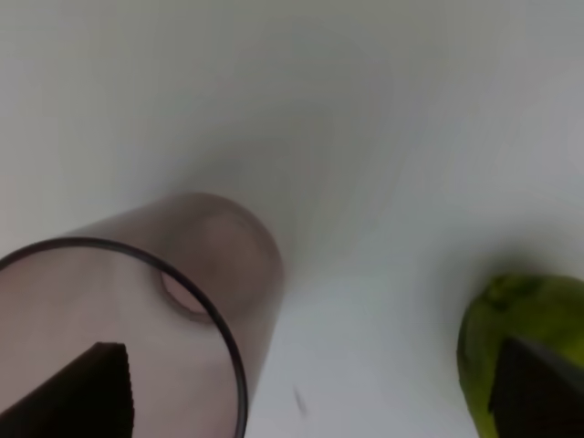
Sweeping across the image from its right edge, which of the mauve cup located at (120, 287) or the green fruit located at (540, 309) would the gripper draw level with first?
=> the green fruit
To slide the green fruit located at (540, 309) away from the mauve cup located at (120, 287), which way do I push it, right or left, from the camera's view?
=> right
